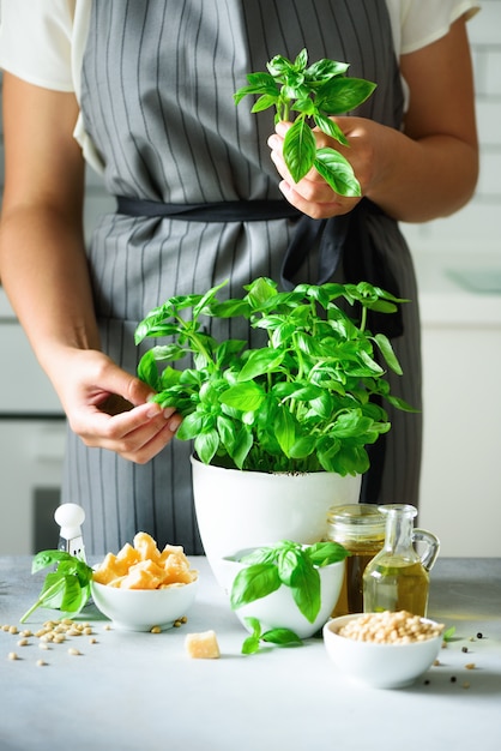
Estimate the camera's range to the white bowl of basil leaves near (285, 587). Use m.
1.55

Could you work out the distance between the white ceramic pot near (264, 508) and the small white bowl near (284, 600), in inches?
4

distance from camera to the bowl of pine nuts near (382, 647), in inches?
57

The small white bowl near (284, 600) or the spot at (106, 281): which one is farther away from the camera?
spot at (106, 281)

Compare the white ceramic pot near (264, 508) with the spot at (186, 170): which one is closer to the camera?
white ceramic pot near (264, 508)

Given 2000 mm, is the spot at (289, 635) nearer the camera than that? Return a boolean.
true

